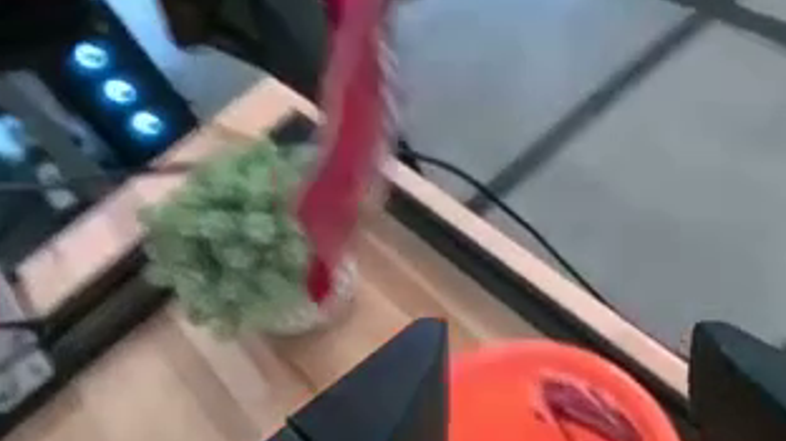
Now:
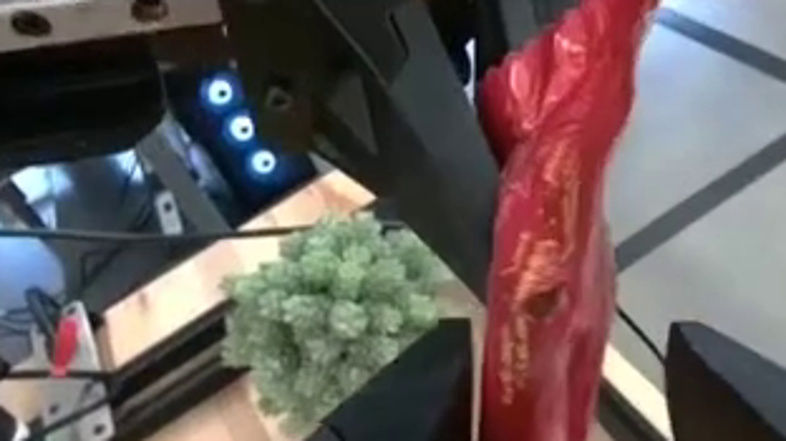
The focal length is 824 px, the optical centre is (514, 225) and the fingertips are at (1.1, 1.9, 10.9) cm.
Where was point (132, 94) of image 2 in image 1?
[68, 17]
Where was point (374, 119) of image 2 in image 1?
[253, 14]
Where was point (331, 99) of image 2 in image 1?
[220, 5]
